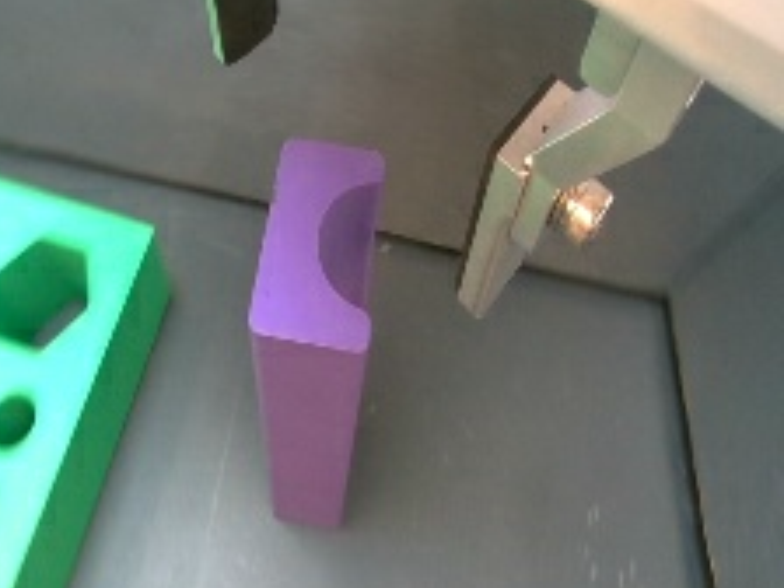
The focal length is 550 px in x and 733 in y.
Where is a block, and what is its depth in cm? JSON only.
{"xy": [309, 320], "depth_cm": 15.9}
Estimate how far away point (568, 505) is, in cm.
28.6
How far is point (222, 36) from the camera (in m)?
0.152
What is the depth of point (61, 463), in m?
0.239
